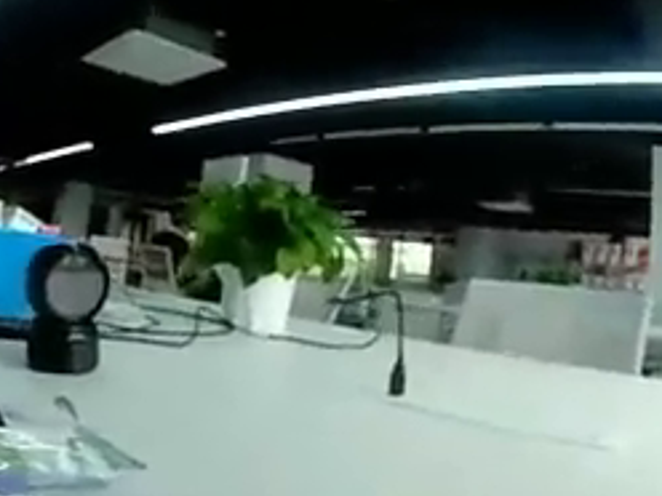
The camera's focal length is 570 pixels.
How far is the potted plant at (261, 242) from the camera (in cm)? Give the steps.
Physical span ≈ 24.2 cm
Endpoints: (208, 187), (295, 277)
Apparent span = √((295 - 208)² + (277 - 187)²) = 125 px
Distance = focal length · physical span / apparent span = 570 · 24.2 / 125 = 110.4 cm
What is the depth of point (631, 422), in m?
0.533
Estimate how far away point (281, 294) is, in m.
1.122
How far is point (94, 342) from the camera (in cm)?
56.1
